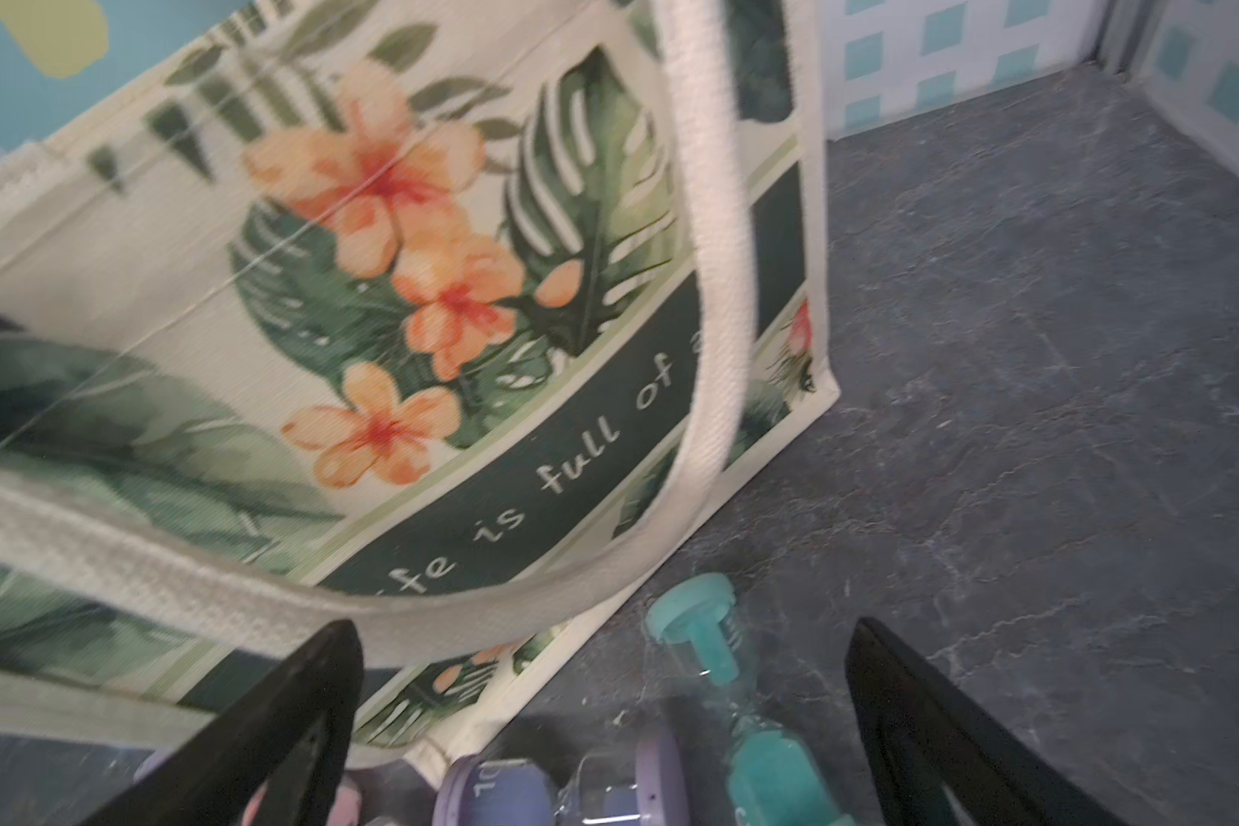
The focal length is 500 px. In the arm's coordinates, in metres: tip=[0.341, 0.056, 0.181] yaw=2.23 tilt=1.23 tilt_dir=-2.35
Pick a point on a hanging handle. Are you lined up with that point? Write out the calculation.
Hanging handle: pixel (706, 251)
Going straight down, the gripper lands at: (748, 777)
Offset right in the picture ~ 0.032 m (measured parallel to the ground, though from here the point appears left of the landing spot)
Offset up in the picture ~ 0.093 m
Picture right, in the arm's axes = (cos(yaw), sin(yaw)) = (cos(2.23), sin(2.23)) = (-0.612, 0.790)
Picture up, in the arm's axes = (-sin(yaw), cos(yaw)) = (-0.790, -0.612)
Move = offset right * picture right + offset up * picture up = 0.032 * (-0.612, 0.790) + 0.093 * (-0.790, -0.612) = (-0.093, -0.032) m
New position = tip + move = (0.341, 0.056) + (-0.093, -0.032) = (0.248, 0.024) m
Length of the move = sqrt((-0.093)**2 + (-0.032)**2) = 0.098 m
Lined up (within 0.02 m)? 0.098 >= 0.02, so no
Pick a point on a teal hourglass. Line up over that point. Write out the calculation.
Teal hourglass: pixel (728, 700)
Going straight down, the gripper lands at: (748, 777)
Offset right in the picture ~ -0.005 m
Offset up in the picture ~ 0.026 m
Picture right, in the arm's axes = (cos(yaw), sin(yaw)) = (cos(2.23), sin(2.23)) = (-0.612, 0.790)
Picture up, in the arm's axes = (-sin(yaw), cos(yaw)) = (-0.790, -0.612)
Move = offset right * picture right + offset up * picture up = -0.005 * (-0.612, 0.790) + 0.026 * (-0.790, -0.612) = (-0.017, -0.020) m
New position = tip + move = (0.341, 0.056) + (-0.017, -0.020) = (0.324, 0.036) m
Length of the move = sqrt((-0.017)**2 + (-0.020)**2) = 0.026 m
Lined up to begin with (within 0.02 m)? 0.026 >= 0.02, so no
